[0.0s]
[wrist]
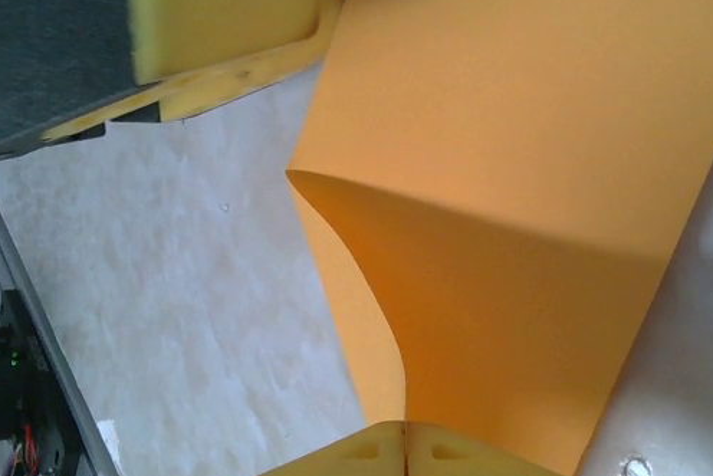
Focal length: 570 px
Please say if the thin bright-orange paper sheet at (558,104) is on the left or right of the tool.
From what I can see, right.
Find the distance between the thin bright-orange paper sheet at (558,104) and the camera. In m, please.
Around 0.124m.
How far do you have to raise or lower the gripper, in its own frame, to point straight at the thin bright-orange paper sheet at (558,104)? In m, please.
0.045m up in the tool frame.
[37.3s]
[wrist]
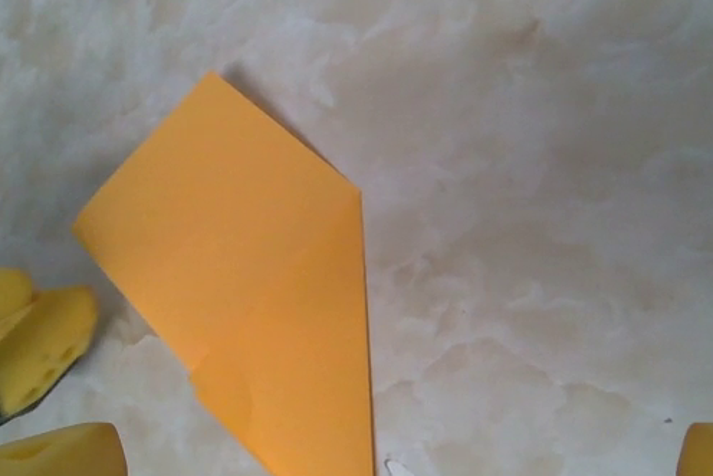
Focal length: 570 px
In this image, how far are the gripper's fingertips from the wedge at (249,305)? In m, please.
Around 0.137m to the wedge at (249,305).
